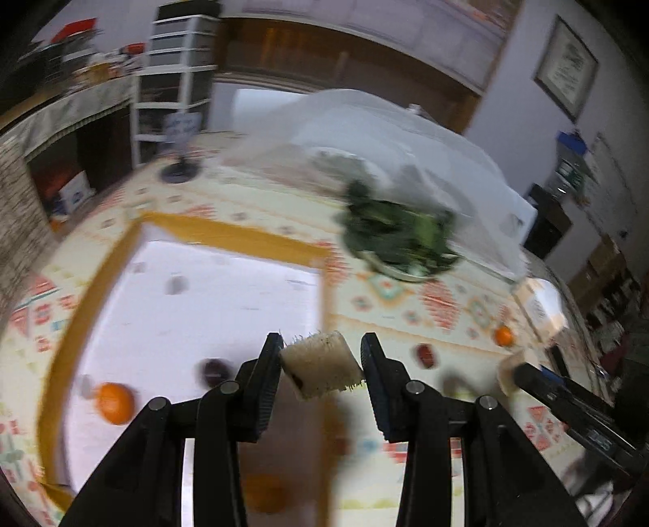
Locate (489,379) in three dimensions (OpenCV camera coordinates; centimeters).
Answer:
(23.4, 14.7, 27.0)

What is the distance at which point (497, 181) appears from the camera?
41.7 centimetres

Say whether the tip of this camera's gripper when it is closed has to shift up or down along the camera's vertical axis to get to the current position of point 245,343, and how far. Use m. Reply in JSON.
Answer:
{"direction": "down", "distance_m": 0.029}

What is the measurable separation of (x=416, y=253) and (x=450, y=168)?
260 millimetres

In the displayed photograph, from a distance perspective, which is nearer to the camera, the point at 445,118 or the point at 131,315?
the point at 131,315

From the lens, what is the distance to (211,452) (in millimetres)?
44

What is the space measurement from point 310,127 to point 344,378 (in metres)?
0.446

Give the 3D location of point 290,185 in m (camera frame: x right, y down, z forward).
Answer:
(-0.058, -0.159, 0.423)

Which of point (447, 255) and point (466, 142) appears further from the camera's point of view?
point (466, 142)

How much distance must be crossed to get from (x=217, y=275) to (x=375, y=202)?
0.230 metres

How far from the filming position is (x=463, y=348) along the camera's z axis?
0.969ft

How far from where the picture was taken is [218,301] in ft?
0.780

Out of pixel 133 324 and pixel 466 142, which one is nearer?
pixel 133 324

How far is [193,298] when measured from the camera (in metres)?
0.230

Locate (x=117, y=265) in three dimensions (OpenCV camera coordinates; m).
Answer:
(-0.220, -0.010, 0.200)

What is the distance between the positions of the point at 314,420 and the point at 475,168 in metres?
0.545

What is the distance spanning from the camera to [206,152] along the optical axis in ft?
1.456

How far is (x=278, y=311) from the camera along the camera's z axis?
252 millimetres

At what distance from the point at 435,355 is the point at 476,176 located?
1.307 feet

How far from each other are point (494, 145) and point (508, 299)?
126.5 cm

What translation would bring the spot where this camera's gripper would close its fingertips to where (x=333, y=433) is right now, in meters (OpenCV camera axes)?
(0.010, 0.104, 0.057)

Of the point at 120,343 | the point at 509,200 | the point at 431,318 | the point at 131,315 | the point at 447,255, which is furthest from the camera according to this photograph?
the point at 509,200

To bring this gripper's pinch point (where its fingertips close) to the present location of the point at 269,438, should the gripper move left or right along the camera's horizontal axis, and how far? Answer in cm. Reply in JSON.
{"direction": "left", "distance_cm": 4.3}

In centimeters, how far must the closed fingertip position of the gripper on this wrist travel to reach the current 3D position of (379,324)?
16.9

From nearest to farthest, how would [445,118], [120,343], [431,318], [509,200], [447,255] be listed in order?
[120,343]
[431,318]
[447,255]
[509,200]
[445,118]

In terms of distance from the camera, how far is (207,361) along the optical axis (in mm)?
177

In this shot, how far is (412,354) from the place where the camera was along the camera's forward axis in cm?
26.8
